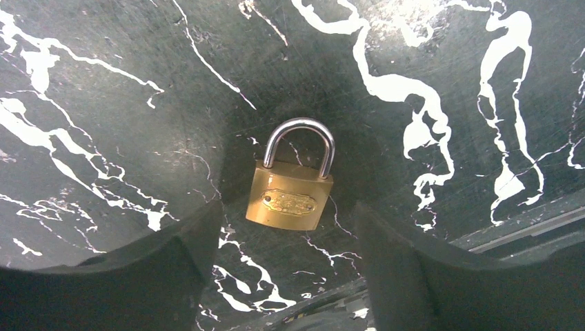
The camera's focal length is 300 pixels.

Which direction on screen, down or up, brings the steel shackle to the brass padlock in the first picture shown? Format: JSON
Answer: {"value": "down"}
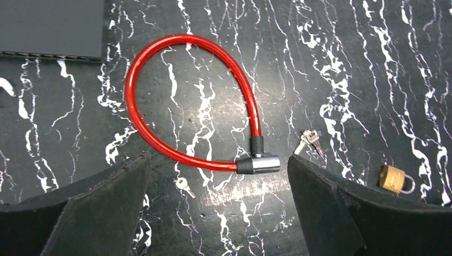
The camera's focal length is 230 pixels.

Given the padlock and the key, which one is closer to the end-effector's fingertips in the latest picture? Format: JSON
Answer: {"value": "key"}
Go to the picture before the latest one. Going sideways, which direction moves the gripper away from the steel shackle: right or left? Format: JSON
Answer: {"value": "left"}
